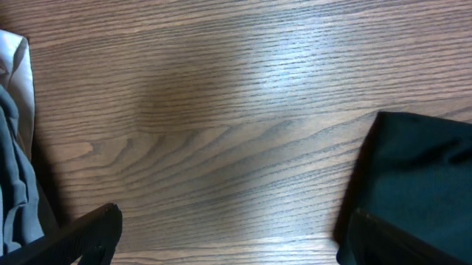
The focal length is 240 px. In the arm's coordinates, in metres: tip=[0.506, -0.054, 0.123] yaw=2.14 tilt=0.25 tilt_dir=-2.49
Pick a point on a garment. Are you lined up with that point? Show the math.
Garment: at (415, 187)
Where the gripper would land: (239, 142)
Gap right in the image ≈ 0.165 m
Gap up in the image ≈ -0.039 m
Image right, in the arm's axes = (cos(yaw), sin(yaw)) = (cos(2.14), sin(2.14)) = (-0.539, 0.842)
Image up, in the arm's axes = (-sin(yaw), cos(yaw)) = (-0.842, -0.539)
Move = gap right · image right + gap up · image up = 0.165 · (-0.539, 0.842) + (-0.039) · (-0.842, -0.539) = (-0.056, 0.160) m
New position = tip + move = (0.506, -0.054) + (-0.056, 0.160) = (0.450, 0.106) m
Length of the move = √((-0.056)² + 0.160²) = 0.170 m
Lined up (within 0.02 m)? 0.170 ≥ 0.02, so no
